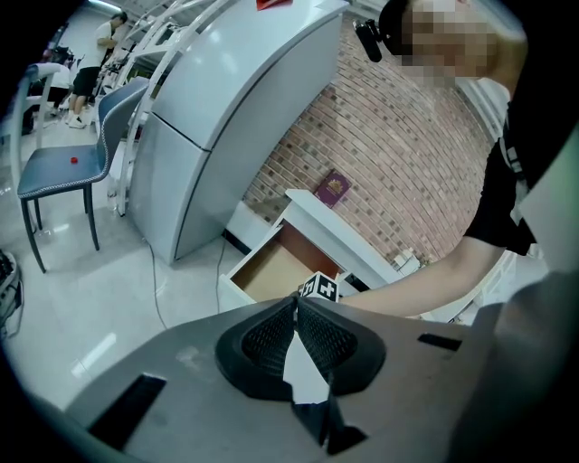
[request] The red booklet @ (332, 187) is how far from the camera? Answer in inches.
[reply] It's roughly 33 in from the lens.
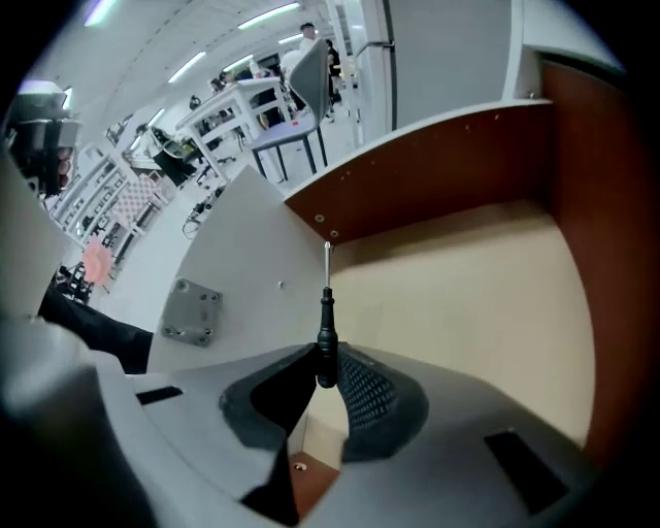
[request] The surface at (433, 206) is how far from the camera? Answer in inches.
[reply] It's roughly 5 in from the lens.
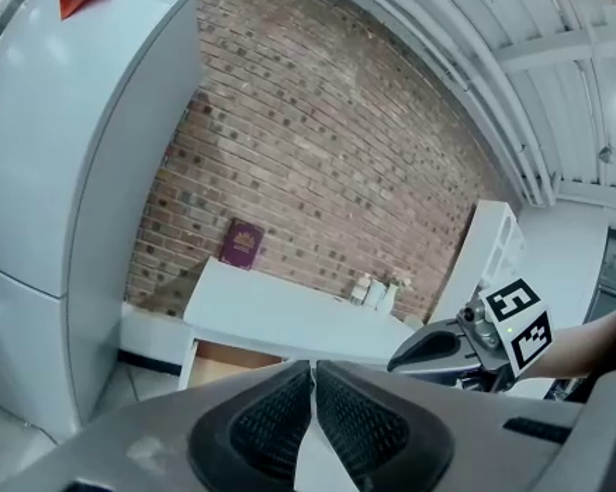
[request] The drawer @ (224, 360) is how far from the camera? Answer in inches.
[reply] It's roughly 24 in from the lens.
